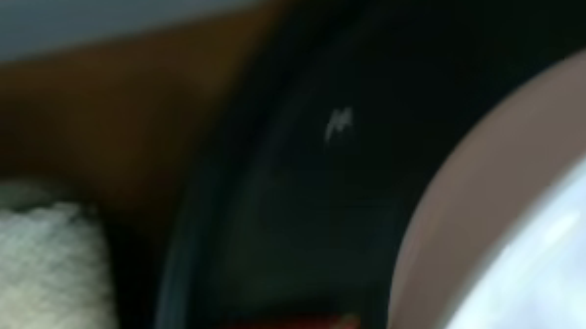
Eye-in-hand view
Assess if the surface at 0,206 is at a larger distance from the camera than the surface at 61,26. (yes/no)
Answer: Yes.
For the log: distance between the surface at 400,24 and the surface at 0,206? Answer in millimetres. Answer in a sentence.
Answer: The distance of the surface at 400,24 from the surface at 0,206 is about 166 millimetres.
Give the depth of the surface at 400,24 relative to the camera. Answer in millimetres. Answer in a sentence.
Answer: From the viewpoint of this photo, the surface at 400,24 is 226 millimetres away.
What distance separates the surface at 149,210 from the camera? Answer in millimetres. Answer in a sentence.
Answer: The depth of the surface at 149,210 is 250 millimetres.
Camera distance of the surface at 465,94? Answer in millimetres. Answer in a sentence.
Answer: From where the picture was taken, the surface at 465,94 is about 222 millimetres away.
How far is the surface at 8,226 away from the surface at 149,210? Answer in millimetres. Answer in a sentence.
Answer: The vector from the surface at 8,226 to the surface at 149,210 has a length of 54 millimetres.
